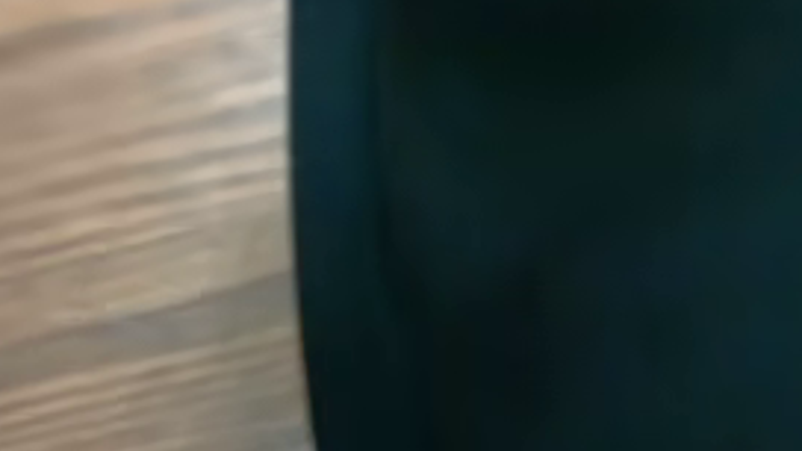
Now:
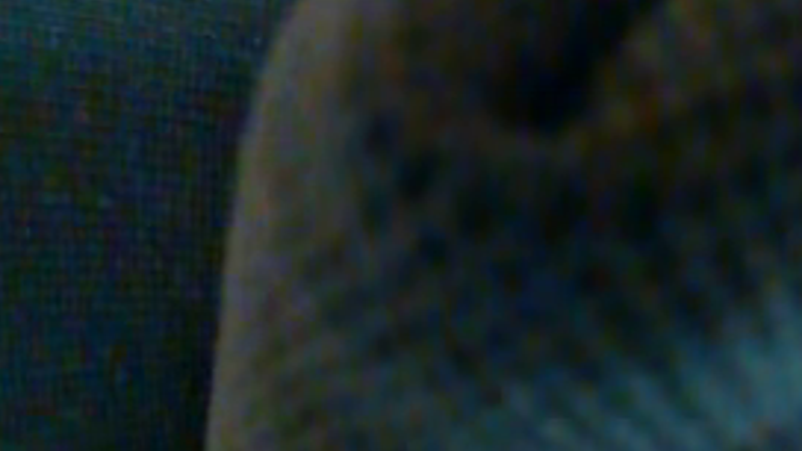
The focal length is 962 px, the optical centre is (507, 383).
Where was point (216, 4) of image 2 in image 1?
out of view
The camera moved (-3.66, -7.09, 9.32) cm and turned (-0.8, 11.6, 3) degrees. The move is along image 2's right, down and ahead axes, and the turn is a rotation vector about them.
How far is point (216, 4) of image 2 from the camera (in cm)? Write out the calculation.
Match in image 1: out of view, so can't triangulate
Estimated depth ≈ 7.0 cm
